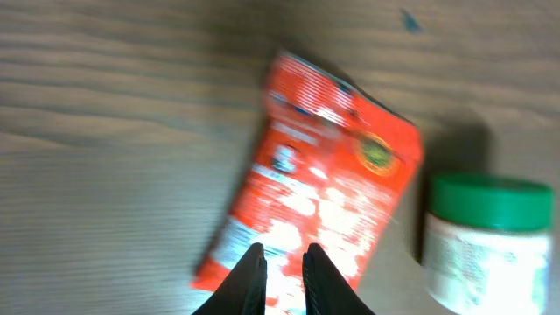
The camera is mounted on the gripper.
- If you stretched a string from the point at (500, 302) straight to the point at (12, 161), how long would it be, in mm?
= 304
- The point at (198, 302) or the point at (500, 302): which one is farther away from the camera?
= point at (198, 302)
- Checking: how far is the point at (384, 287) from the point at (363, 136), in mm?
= 129
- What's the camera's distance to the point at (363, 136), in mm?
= 174
